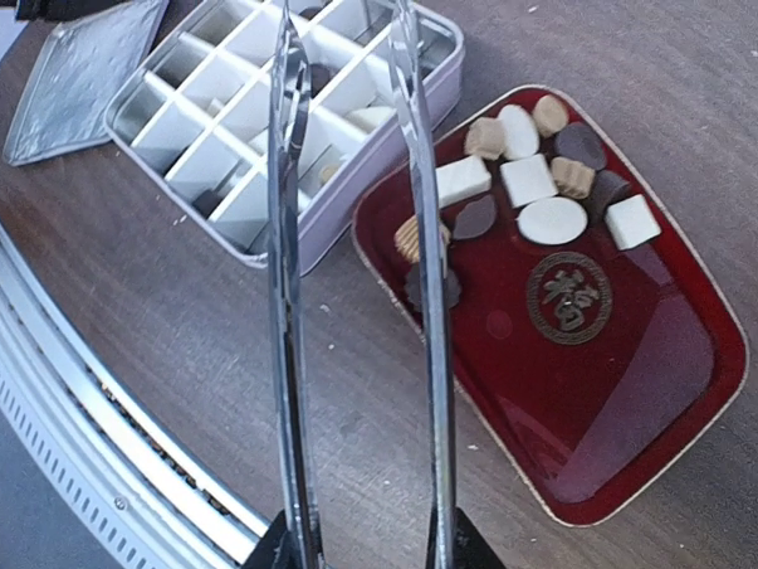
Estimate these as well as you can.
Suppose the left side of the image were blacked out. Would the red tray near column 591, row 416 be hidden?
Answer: No.
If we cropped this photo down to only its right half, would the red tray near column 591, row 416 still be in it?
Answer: Yes.
